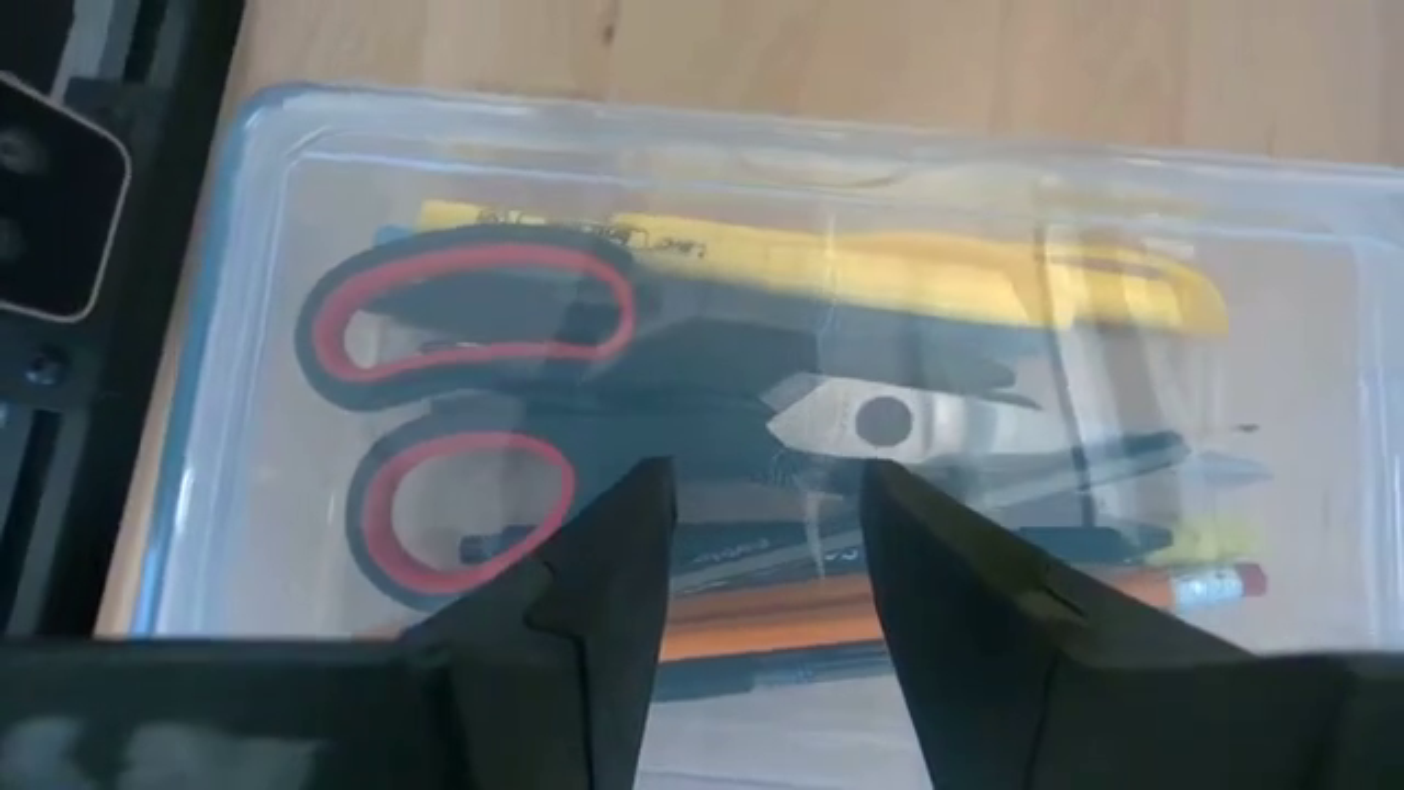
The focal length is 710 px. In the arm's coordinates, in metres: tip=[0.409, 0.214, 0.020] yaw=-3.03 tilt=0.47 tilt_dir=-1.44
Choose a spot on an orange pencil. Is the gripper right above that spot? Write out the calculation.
Orange pencil: at (766, 644)
Where the gripper would land: (758, 506)
Error right in the picture ~ 0.002 m
Error up in the picture ~ -0.025 m
Picture right, in the arm's axes = (cos(yaw), sin(yaw)) = (cos(-3.03), sin(-3.03)) = (-0.994, -0.111)
Picture up, in the arm's axes = (-sin(yaw), cos(yaw)) = (0.111, -0.994)
Move = error right * picture right + error up * picture up = 0.002 * (-0.994, -0.111) + (-0.025) * (0.111, -0.994) = (-0.005, 0.025) m
Target = tip + move = (0.409, 0.214) + (-0.005, 0.025) = (0.404, 0.239) m
Length of the move = sqrt((-0.005)**2 + 0.025**2) = 0.025 m
Lined up (within 0.02 m)? 0.025 >= 0.02, so no
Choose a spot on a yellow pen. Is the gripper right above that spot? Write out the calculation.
Yellow pen: at (834, 262)
Where the gripper would land: (758, 506)
Error right in the picture ~ 0.015 m
Error up in the picture ~ 0.048 m
Picture right, in the arm's axes = (cos(yaw), sin(yaw)) = (cos(-3.03), sin(-3.03)) = (-0.994, -0.111)
Picture up, in the arm's axes = (-sin(yaw), cos(yaw)) = (0.111, -0.994)
Move = error right * picture right + error up * picture up = 0.015 * (-0.994, -0.111) + 0.048 * (0.111, -0.994) = (-0.010, -0.049) m
Target = tip + move = (0.409, 0.214) + (-0.010, -0.049) = (0.399, 0.165) m
Length of the move = sqrt((-0.010)**2 + (-0.049)**2) = 0.050 m
Lined up (within 0.02 m)? 0.050 >= 0.02, so no
